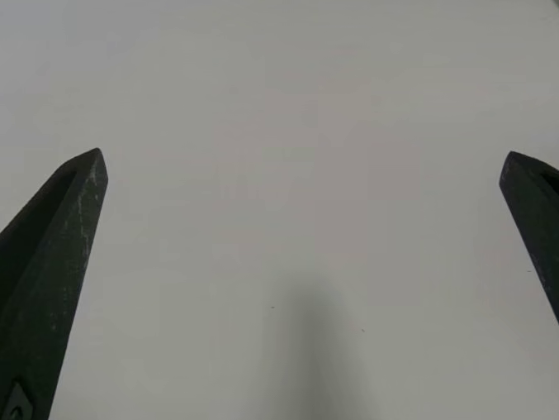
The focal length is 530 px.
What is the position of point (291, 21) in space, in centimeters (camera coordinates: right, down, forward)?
(0.8, -11.8, 32.7)

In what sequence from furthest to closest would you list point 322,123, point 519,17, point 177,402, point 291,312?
point 519,17 → point 322,123 → point 291,312 → point 177,402

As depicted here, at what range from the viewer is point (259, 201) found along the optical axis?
230mm

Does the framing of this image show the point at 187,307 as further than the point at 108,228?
No

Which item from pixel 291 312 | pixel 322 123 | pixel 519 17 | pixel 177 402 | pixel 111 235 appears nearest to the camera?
pixel 177 402

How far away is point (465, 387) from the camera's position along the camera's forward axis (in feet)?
0.583

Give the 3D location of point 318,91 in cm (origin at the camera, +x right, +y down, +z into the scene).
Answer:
(2.0, -6.3, 28.0)

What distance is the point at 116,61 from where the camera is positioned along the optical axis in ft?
0.984

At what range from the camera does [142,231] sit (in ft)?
0.719

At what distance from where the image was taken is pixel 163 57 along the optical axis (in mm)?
302

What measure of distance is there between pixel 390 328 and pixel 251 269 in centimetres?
5.5

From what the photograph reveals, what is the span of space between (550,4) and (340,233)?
9.30 inches

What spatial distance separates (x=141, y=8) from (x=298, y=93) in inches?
5.31

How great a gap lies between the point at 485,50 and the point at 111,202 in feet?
0.730

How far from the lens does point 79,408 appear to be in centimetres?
17.2

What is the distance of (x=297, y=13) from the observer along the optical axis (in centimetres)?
33.3

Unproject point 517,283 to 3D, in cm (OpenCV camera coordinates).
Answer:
(8.9, 2.7, 20.3)

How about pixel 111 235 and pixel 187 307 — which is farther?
pixel 111 235

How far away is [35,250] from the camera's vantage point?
0.088m

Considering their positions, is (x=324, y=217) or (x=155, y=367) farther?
(x=324, y=217)

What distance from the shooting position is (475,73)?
29.0 centimetres

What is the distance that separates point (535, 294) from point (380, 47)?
0.552 ft

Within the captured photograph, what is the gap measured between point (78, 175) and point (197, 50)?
0.215m
